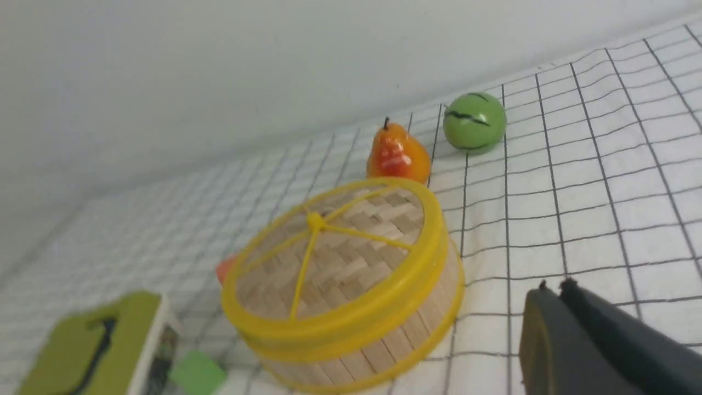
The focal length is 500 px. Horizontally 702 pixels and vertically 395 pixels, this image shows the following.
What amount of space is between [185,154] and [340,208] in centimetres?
59.1

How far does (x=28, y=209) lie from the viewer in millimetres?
1165

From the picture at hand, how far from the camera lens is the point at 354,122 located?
0.849 meters

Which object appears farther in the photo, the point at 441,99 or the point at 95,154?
the point at 95,154

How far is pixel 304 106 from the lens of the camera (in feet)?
2.814

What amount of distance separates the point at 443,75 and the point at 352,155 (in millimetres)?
190

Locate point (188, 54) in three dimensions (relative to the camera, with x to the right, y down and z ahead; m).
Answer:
(-0.273, -0.245, 0.831)

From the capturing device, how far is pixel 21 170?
42.98 inches

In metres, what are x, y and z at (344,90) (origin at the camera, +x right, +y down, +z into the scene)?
(-0.014, -0.184, 0.823)

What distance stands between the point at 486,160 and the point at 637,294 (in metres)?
0.249

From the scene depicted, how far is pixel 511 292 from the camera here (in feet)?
1.414

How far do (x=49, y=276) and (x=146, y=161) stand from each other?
0.907 ft

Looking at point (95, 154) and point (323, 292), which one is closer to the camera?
point (323, 292)

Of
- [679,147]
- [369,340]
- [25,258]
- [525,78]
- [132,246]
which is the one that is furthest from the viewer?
[25,258]

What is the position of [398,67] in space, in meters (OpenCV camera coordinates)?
(0.073, -0.210, 0.781)

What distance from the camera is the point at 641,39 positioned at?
605 mm

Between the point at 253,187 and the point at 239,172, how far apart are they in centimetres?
9.4

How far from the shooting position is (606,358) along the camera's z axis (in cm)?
9.3

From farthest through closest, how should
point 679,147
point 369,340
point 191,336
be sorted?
point 191,336 → point 679,147 → point 369,340

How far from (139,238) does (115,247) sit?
49 millimetres

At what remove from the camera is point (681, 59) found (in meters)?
0.537

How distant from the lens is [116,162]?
1028mm

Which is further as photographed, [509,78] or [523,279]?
[509,78]
